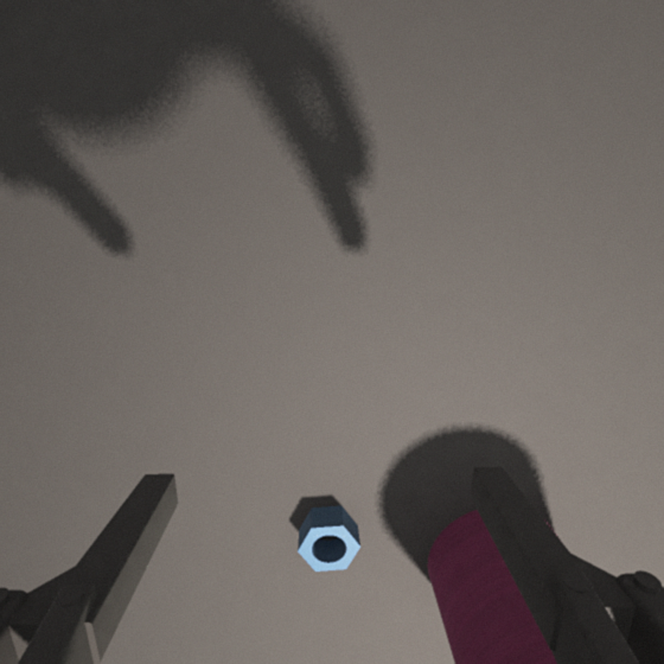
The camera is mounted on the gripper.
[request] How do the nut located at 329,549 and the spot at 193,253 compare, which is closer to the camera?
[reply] Should be the spot at 193,253.
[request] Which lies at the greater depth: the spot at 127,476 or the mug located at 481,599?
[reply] the spot at 127,476
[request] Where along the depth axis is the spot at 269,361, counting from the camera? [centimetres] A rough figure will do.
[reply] Close to 23 centimetres.
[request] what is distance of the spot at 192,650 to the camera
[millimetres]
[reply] 289 millimetres from the camera.
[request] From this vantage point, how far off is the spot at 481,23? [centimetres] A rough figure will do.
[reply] Roughly 18 centimetres.
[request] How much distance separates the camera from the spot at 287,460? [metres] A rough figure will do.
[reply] 0.25 metres or so.
